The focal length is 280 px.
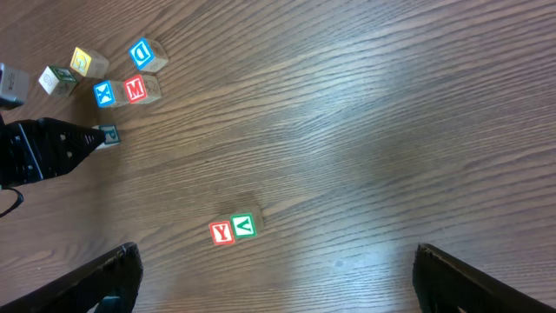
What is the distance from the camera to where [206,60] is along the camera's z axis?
0.360m

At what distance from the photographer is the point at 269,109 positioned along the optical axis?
13.64 inches

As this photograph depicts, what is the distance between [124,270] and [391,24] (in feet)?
1.040

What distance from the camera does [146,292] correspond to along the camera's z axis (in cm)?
45.8

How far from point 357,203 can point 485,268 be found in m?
0.150

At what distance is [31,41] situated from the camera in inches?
17.30

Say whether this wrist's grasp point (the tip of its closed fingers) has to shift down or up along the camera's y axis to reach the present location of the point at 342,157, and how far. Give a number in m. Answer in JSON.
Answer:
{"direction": "up", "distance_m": 0.032}

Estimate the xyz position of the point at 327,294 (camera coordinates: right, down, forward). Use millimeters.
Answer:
(67, 181, 365)

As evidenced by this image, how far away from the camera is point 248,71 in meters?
0.346

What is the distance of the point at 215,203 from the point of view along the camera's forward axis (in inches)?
15.38

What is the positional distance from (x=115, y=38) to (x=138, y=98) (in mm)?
108

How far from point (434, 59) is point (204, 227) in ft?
1.156

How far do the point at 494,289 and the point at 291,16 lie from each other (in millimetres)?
321

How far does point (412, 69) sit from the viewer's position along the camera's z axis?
29.4cm

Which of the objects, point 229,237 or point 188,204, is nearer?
point 229,237

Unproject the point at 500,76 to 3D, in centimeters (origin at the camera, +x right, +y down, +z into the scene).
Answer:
(22.0, -7.7, 27.3)

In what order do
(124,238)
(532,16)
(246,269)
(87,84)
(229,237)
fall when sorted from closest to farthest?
(532,16) < (229,237) < (246,269) < (87,84) < (124,238)

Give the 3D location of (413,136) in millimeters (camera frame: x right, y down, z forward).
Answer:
(150, -21, 304)

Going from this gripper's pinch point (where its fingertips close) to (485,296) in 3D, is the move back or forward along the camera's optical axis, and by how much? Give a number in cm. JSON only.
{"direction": "back", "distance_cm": 3.1}

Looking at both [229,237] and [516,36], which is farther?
[229,237]

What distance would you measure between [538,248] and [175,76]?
0.458 meters

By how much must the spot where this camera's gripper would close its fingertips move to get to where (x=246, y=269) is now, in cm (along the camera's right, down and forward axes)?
(-4.1, 12.5, 30.0)

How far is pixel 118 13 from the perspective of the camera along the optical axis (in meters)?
0.386

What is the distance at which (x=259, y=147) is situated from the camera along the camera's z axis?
1.176 feet

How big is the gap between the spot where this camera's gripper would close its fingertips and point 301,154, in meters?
0.254

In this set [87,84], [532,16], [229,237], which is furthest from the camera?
[87,84]
